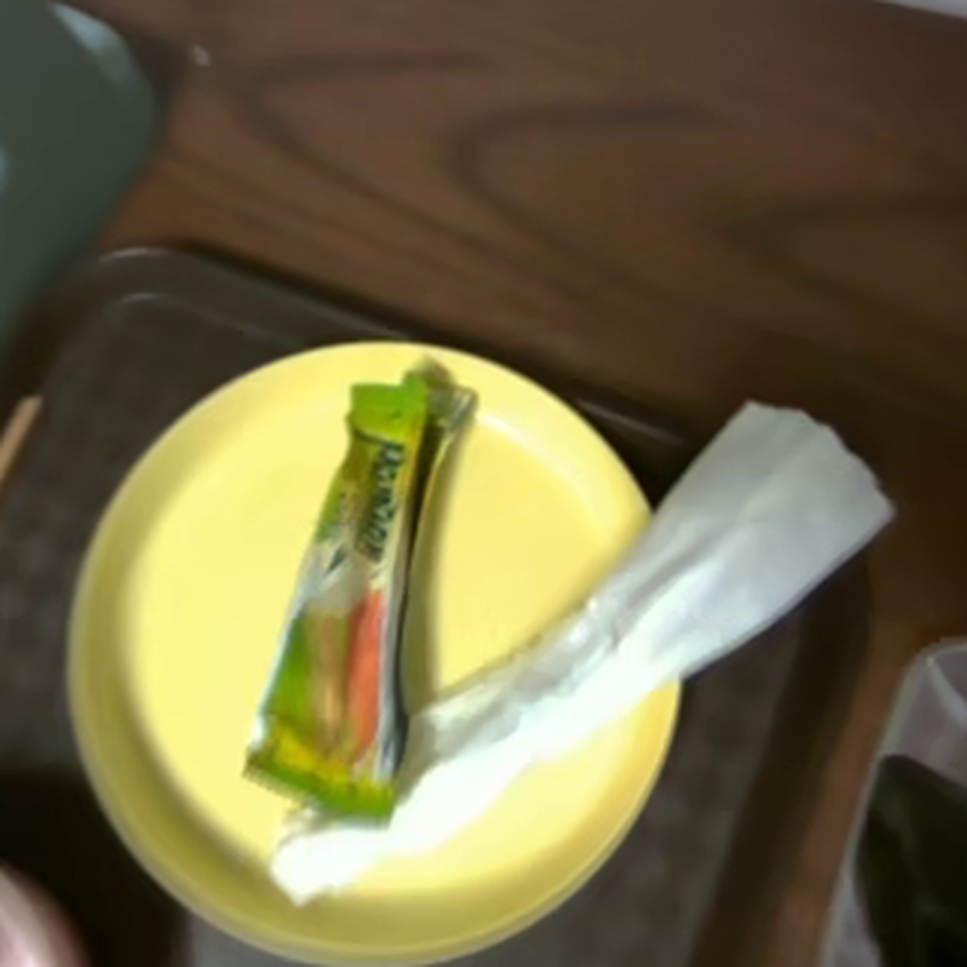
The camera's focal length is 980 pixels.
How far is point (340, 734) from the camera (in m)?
0.29
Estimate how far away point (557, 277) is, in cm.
34.0
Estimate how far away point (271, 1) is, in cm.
38.9
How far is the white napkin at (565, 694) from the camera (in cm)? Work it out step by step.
Physical span ≈ 17.7 cm
Opposite edges: (380, 863), (839, 444)
Span in pixels = √((839 − 380)² + (863 − 444)²) = 621 px
Distance = focal length × physical span ÷ span in pixels = 980 × 17.7 ÷ 621 = 27.9 cm
